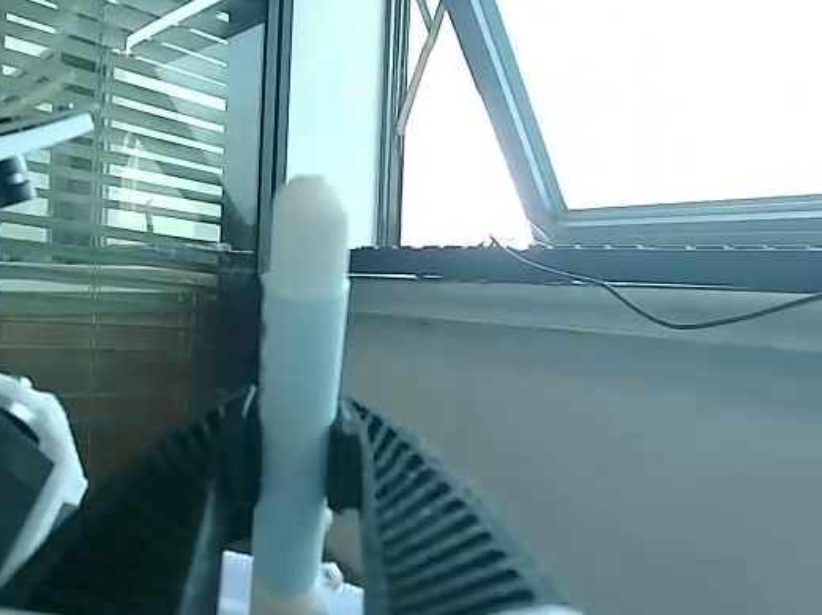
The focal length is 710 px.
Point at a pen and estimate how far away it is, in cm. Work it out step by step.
Pixel: (294, 418)
Endpoints: (260, 412), (335, 416)
Size in pixels = √((335 - 260)² + (416 - 412)²) = 75 px
True size ≈ 1.3 cm
Depth = focal length · true size / size in pixels = 710 · 1.3 / 75 = 12.3 cm
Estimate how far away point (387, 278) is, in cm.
61.8
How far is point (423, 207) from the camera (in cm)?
81.7
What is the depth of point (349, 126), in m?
0.78
